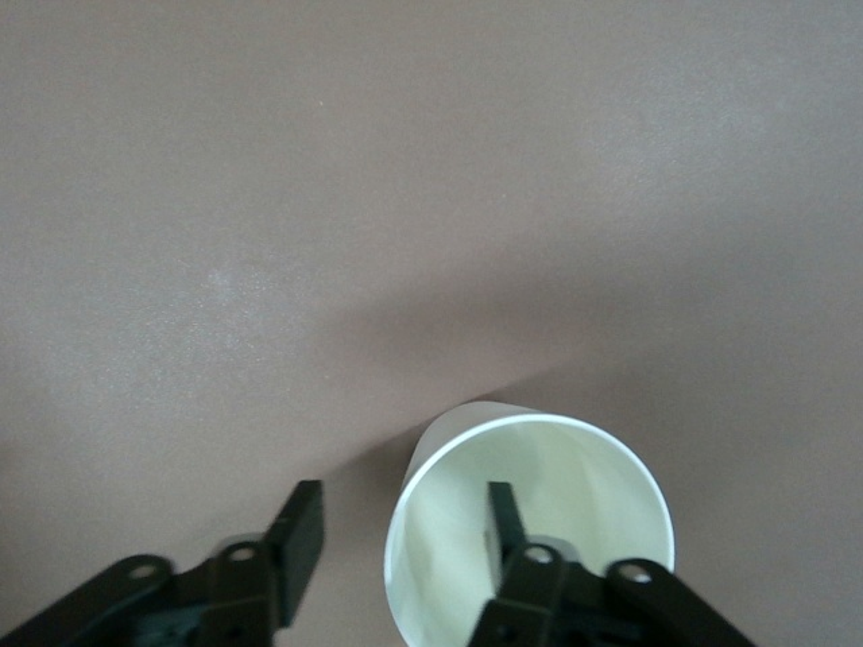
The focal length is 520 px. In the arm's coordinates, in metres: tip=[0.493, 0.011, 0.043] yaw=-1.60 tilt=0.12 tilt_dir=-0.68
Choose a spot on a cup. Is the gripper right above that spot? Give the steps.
Cup: pixel (585, 492)
Spot straight below the gripper: (403, 526)
Offset right in the image ≈ 0.064 m
Offset up in the image ≈ 0.005 m
Image right, in the arm's axes = (cos(yaw), sin(yaw)) = (cos(-1.60), sin(-1.60)) = (-0.029, -1.000)
Image up, in the arm's axes = (-sin(yaw), cos(yaw)) = (1.000, -0.029)
Move = offset right × image right + offset up × image up = 0.064 × (-0.029, -1.000) + 0.005 × (1.000, -0.029) = (0.003, -0.064) m
Target = tip + move = (0.493, 0.011) + (0.003, -0.064) = (0.496, -0.053) m
Distance to move = √(0.003² + (-0.064)²) = 0.064 m
Lined up (within 0.02 m)? 0.064 ≥ 0.02, so no
